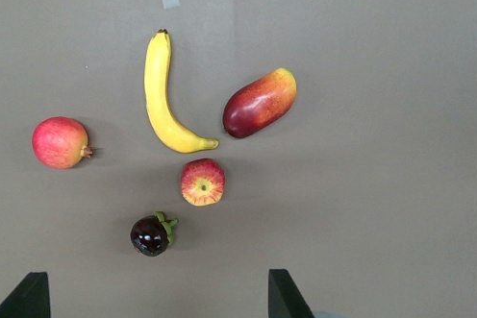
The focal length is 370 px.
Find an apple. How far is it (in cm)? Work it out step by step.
Position in the image: (203, 183)
Edges: (202, 159), (202, 206)
Span in the image = 206 - 159 = 47 px
Physical span ~ 6.8 cm
Distance from the camera = focal length * physical span / span in the image = 370 * 6.8 / 47 = 53.5 cm
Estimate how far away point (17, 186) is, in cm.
60.3
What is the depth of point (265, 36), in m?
0.545
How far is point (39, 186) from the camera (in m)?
0.601
